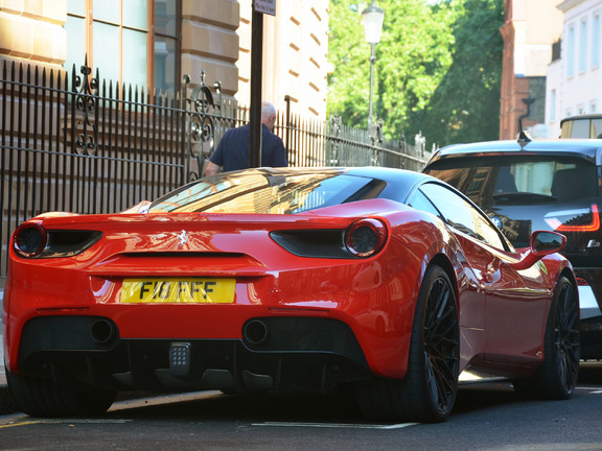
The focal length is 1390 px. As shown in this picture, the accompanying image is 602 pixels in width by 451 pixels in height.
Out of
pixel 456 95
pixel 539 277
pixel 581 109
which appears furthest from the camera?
pixel 456 95

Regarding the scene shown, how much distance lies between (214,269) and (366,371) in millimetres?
818

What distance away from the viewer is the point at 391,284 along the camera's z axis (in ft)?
20.6

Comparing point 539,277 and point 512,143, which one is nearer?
point 539,277

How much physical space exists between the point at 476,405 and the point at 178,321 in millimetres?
2363

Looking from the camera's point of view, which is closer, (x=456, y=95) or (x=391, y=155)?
(x=391, y=155)

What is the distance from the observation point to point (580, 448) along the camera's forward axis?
591cm

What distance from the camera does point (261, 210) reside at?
6582 mm

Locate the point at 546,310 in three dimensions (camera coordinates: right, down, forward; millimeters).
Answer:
(1484, 516, 8439)

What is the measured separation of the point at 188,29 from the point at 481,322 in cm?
1083

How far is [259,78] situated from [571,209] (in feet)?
8.67

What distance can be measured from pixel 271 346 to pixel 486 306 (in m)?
1.78

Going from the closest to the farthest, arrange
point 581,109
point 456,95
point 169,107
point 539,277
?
1. point 539,277
2. point 169,107
3. point 581,109
4. point 456,95

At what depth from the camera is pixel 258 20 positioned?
10539mm

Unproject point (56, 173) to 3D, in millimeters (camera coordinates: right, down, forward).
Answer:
(-2297, -487, 13115)

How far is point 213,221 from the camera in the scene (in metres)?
6.30

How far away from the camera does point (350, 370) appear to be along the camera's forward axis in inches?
247

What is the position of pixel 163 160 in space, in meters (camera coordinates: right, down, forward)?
(-1.48, -0.71, 15.05)

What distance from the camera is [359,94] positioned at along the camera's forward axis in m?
72.8

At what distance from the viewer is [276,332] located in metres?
6.19

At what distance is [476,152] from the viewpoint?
1015 centimetres

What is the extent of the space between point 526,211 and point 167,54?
28.8 feet
